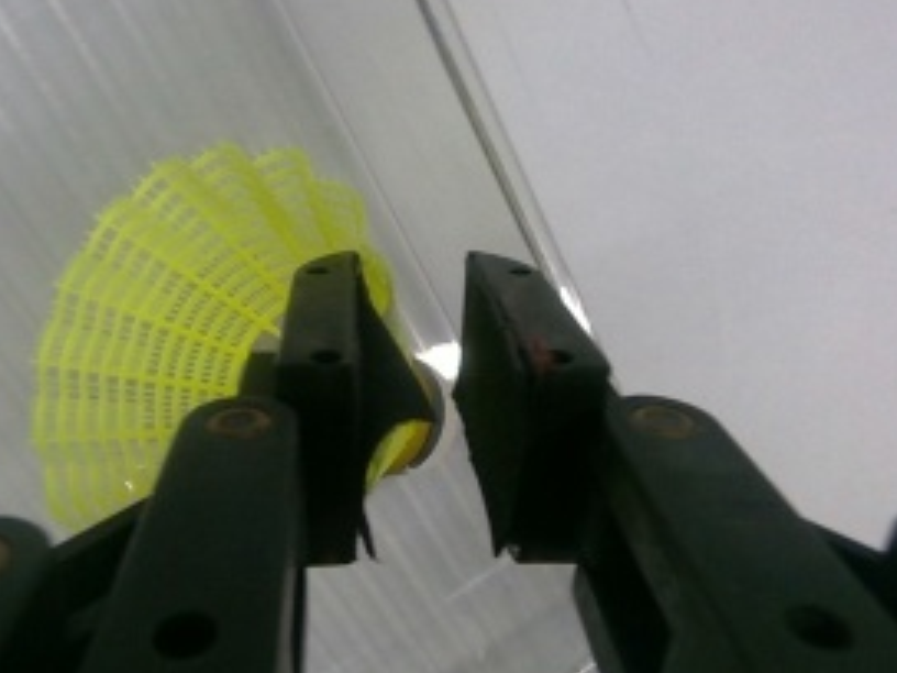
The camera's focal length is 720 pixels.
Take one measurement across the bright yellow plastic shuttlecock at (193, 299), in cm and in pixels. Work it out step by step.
True size ~ 7.8 cm
Edge pixels: (33, 407), (354, 192)
Apparent size = sqrt((354 - 33)**2 + (407 - 192)**2) = 386 px
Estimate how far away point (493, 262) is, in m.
0.113
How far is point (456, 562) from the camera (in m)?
0.189
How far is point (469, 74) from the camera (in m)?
0.160
